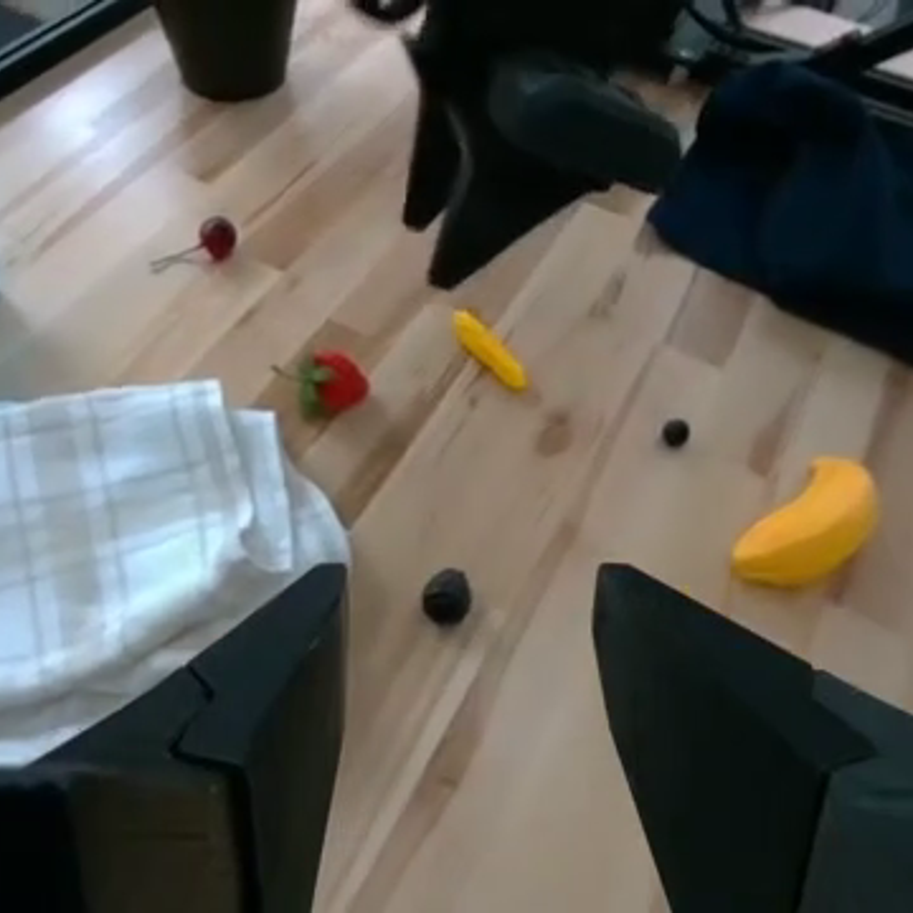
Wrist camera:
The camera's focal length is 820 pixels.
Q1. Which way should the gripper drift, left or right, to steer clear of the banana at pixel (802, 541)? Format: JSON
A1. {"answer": "left"}

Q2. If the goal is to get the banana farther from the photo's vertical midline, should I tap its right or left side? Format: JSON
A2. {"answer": "left"}

